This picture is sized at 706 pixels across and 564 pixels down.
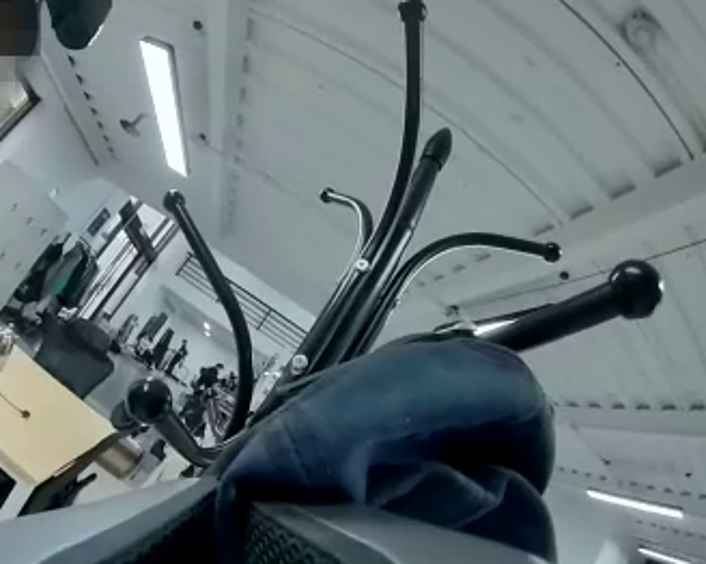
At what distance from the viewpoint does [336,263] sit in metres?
3.182

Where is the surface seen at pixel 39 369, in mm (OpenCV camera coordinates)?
(-1820, 491, 1282)

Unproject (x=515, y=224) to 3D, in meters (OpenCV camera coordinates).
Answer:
(0.914, -0.322, 1.892)

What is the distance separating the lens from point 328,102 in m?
1.754

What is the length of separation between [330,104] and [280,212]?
4.217ft

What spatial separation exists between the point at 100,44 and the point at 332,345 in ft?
9.953

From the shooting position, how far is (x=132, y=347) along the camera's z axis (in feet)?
12.903

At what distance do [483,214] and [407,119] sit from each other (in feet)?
6.022

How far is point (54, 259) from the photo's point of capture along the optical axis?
3047 millimetres

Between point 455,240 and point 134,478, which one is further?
point 134,478

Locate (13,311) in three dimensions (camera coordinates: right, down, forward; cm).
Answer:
(-415.4, 23.6, 260.1)

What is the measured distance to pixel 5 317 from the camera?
8.075 feet

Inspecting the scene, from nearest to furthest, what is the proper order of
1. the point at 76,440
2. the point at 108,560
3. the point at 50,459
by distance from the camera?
1. the point at 108,560
2. the point at 50,459
3. the point at 76,440

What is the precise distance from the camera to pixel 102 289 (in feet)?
12.366

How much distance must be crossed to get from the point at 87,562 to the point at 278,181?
8.843ft

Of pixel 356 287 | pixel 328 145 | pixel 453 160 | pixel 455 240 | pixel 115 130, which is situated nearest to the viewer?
pixel 356 287

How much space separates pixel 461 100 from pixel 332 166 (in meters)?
0.955

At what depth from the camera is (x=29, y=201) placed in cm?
206.5

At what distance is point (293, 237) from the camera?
10.355 ft

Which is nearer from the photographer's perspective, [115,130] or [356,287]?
[356,287]

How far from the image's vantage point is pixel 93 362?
5.285 feet

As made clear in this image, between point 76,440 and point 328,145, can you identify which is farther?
point 328,145

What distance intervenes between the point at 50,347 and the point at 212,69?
6.736ft
